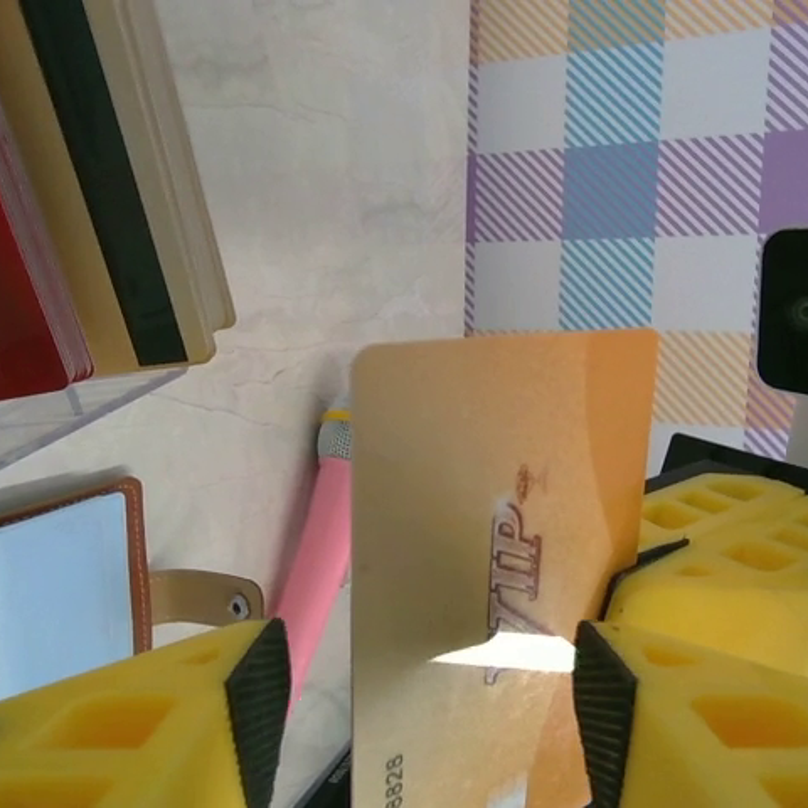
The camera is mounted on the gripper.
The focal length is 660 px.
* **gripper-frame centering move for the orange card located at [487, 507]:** 0.7 centimeters right, 2.0 centimeters up.
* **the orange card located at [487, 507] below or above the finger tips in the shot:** Above.
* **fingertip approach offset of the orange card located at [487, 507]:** 0.7 centimeters.
